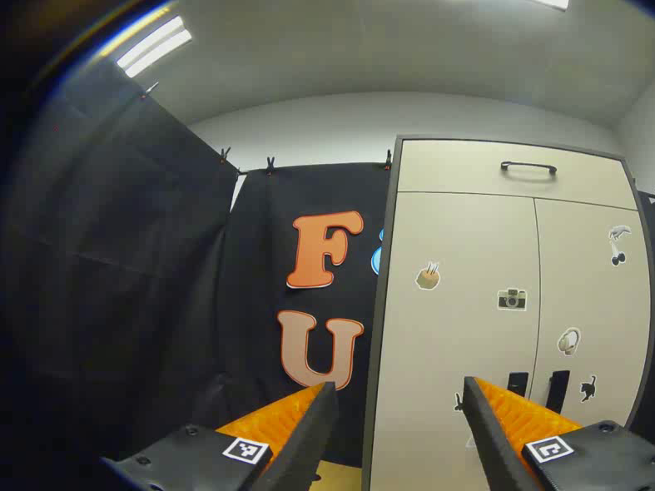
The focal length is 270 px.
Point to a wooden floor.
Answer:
(340, 483)

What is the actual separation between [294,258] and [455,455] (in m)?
0.827

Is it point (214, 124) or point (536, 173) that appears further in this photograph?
point (214, 124)

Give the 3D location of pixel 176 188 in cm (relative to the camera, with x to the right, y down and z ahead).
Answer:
(-55.3, -23.0, 81.9)

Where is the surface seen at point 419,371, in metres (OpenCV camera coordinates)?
(0.132, 0.221, 0.348)

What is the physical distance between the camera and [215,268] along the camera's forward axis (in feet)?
3.079

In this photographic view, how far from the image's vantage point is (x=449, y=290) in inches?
14.85

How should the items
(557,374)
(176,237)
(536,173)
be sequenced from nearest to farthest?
(557,374), (536,173), (176,237)

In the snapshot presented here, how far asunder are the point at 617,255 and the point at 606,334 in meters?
0.174

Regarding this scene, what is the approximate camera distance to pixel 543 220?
1.159 feet

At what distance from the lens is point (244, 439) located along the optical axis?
7.2 cm

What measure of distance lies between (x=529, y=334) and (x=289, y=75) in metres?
3.036

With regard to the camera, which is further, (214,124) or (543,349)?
(214,124)

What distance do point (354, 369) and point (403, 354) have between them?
502 mm

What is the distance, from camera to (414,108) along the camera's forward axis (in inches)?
85.84

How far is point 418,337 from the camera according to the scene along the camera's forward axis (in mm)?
369

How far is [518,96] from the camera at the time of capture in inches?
65.75

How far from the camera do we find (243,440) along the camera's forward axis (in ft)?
0.231

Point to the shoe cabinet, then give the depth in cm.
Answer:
(507, 324), 32.0 cm
